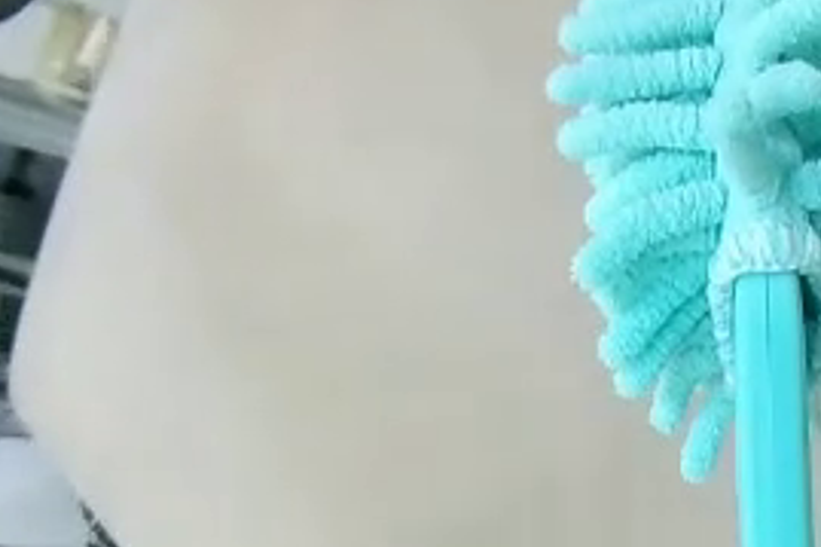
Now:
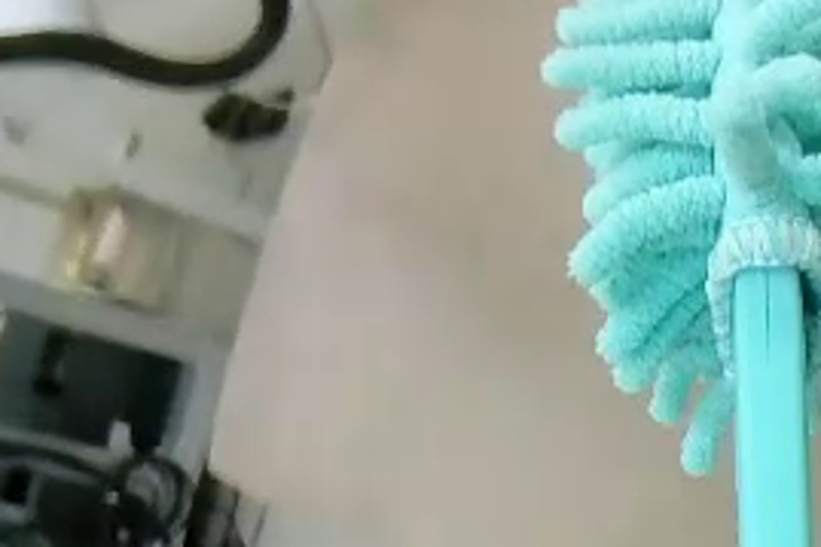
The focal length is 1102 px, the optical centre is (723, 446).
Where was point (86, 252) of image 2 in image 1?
[74, 50]
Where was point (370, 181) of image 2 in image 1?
[147, 118]
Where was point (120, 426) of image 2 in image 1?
hidden
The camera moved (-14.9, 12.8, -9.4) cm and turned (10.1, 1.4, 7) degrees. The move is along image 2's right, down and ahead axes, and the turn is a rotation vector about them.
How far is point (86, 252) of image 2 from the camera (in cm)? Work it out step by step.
In image 1: (74, 50)
Lens distortion: too large to triangulate
Depth ≈ 247.4 cm
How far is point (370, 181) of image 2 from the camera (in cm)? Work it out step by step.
In image 1: (147, 118)
Lens distortion: too large to triangulate
Depth ≈ 70.5 cm
